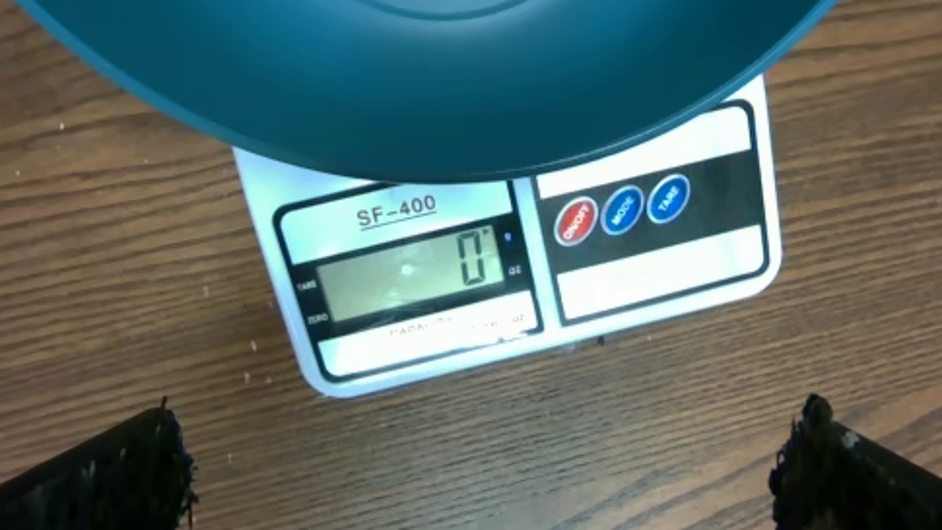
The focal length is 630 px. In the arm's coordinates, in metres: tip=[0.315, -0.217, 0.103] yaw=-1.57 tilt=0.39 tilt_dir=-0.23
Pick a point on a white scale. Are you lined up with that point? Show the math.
White scale: pixel (441, 278)
Spot straight below the gripper: (465, 313)
Offset right in the image ≈ -0.008 m
Offset up in the image ≈ 0.011 m
Image right, in the arm's axes = (cos(yaw), sin(yaw)) = (cos(-1.57), sin(-1.57)) = (0.001, -1.000)
Image up, in the arm's axes = (-sin(yaw), cos(yaw)) = (1.000, 0.001)
Move = offset right * image right + offset up * image up = -0.008 * (0.001, -1.000) + 0.011 * (1.000, 0.001) = (0.011, 0.008) m
New position = tip + move = (0.315, -0.217) + (0.011, 0.008) = (0.326, -0.209) m
Length of the move = sqrt(0.011^2 + 0.008^2) = 0.014 m
Lined up (within 0.02 m)? 0.014 < 0.02, so yes
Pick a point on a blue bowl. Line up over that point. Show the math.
Blue bowl: pixel (410, 28)
Spot straight below the gripper: (465, 313)
Offset right in the image ≈ -0.016 m
Offset up in the image ≈ 0.081 m
Image right, in the arm's axes = (cos(yaw), sin(yaw)) = (cos(-1.57), sin(-1.57)) = (0.001, -1.000)
Image up, in the arm's axes = (-sin(yaw), cos(yaw)) = (1.000, 0.001)
Move = offset right * image right + offset up * image up = -0.016 * (0.001, -1.000) + 0.081 * (1.000, 0.001) = (0.081, 0.016) m
New position = tip + move = (0.315, -0.217) + (0.081, 0.016) = (0.396, -0.201) m
Length of the move = sqrt(0.081^2 + 0.016^2) = 0.083 m
Already lined up (within 0.02 m)? 0.083 >= 0.02, so no
